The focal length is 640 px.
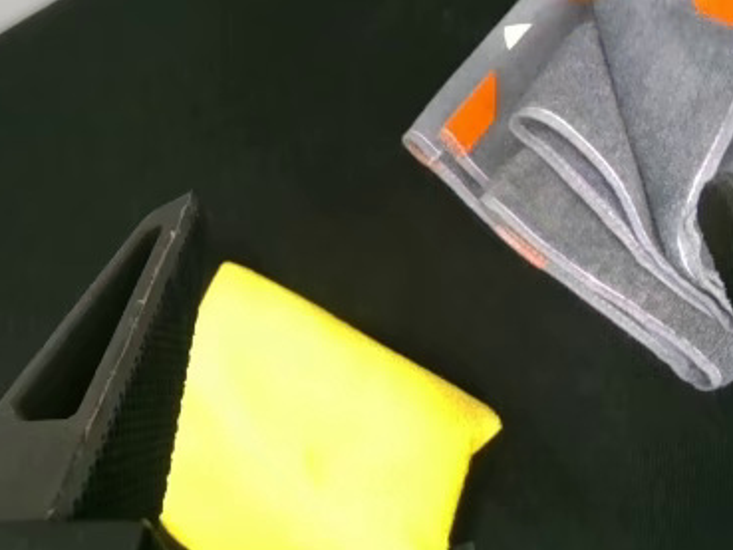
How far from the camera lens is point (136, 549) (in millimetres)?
66

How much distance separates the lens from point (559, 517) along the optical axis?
0.287 m

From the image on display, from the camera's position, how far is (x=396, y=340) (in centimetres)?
31.2

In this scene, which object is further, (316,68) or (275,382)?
(316,68)

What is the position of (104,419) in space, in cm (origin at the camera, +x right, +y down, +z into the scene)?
(-3.3, 1.8, 8.1)

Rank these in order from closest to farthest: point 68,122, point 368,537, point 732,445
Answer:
point 368,537 < point 732,445 < point 68,122

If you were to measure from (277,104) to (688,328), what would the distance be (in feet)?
0.778

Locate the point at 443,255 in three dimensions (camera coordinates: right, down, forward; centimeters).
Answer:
(3.9, -1.0, 32.4)

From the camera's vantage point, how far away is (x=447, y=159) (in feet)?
1.100

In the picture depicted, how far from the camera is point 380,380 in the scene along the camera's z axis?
273 millimetres

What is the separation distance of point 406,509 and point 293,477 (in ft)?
0.157

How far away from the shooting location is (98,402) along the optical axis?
0.083 m

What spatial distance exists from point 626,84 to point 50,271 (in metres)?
0.299

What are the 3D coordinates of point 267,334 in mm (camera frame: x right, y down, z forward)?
(-43, 26, 281)

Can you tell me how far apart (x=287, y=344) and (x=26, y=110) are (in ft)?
0.704

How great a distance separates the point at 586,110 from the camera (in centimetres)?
30.3

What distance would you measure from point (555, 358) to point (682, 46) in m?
0.159

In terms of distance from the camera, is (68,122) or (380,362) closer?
(380,362)

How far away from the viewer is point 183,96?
359 mm

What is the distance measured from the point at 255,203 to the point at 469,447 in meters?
0.165

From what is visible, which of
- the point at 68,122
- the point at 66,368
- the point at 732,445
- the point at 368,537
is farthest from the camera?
the point at 68,122

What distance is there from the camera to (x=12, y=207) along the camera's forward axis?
0.340 meters

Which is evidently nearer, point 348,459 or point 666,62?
point 348,459
